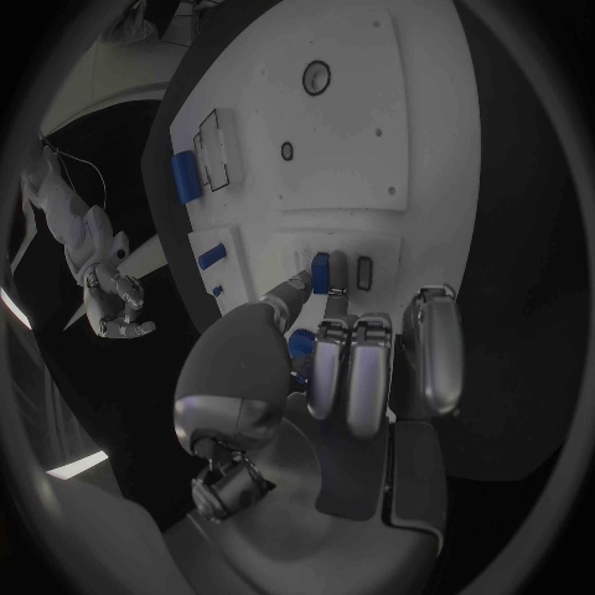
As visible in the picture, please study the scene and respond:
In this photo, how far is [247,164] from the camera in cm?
14.9

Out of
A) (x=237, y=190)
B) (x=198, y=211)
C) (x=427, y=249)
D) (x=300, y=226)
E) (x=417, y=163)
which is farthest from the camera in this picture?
(x=198, y=211)

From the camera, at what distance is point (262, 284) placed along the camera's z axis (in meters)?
0.23

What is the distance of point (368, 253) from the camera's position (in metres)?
0.12

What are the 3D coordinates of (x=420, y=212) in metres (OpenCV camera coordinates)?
(0.080, -0.046, 0.090)

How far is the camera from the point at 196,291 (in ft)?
1.41

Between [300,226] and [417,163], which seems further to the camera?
[300,226]

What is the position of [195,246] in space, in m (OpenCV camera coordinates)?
(-0.191, -0.077, 0.268)

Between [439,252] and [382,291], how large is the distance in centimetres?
5.0

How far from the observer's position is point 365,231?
4.65 inches

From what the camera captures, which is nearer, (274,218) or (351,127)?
(351,127)

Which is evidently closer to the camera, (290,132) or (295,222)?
(290,132)

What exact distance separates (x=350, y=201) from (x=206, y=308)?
0.45 meters

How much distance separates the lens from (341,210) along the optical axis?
0.403 ft

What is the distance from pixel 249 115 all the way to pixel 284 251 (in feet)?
0.38

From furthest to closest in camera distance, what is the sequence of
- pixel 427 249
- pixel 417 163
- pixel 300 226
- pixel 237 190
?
1. pixel 237 190
2. pixel 300 226
3. pixel 427 249
4. pixel 417 163

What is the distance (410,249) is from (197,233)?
0.958ft

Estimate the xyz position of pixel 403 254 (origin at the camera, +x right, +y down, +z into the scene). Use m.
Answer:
(0.076, -0.026, 0.110)

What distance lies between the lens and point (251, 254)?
210 mm

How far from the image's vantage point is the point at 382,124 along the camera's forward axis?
0.241 feet

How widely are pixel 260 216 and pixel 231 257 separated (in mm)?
72

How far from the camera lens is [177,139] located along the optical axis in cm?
18.6

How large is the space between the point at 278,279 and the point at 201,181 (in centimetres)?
16.8
